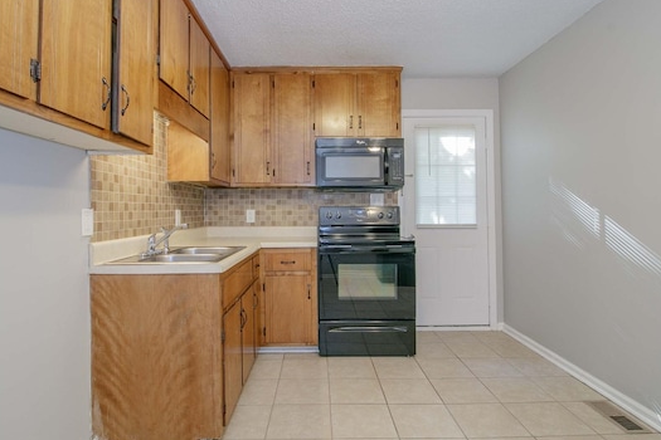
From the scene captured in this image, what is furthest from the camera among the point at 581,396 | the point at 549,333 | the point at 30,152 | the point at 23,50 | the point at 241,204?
the point at 241,204

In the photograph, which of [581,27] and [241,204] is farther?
[241,204]

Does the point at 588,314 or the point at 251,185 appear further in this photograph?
the point at 251,185

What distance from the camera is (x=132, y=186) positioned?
198 centimetres

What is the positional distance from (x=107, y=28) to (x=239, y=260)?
124 centimetres

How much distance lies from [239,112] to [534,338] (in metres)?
3.00

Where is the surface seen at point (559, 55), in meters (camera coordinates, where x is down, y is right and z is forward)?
(-1.15, 1.59, 2.51)

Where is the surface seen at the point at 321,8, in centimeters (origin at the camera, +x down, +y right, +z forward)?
(-127, -6, 210)

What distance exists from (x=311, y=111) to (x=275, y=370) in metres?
2.04

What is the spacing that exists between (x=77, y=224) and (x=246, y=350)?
116 centimetres

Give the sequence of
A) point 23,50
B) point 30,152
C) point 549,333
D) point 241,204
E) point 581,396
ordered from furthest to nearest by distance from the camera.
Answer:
1. point 241,204
2. point 549,333
3. point 581,396
4. point 30,152
5. point 23,50

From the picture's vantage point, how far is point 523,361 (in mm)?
2651

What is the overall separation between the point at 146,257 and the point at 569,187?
2699 millimetres

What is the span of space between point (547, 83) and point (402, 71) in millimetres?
1096

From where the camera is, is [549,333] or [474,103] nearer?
[549,333]

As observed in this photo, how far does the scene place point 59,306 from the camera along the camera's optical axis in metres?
1.41

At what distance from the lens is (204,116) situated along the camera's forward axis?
2.33 m

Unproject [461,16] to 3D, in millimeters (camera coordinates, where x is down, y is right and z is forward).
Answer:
(-1286, 824, 2243)

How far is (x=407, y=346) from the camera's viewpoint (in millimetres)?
2738

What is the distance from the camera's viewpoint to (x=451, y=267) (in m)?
3.35

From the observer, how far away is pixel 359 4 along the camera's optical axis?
2.07 meters

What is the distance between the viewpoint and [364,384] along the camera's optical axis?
2300mm

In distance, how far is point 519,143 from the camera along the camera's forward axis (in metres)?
3.01
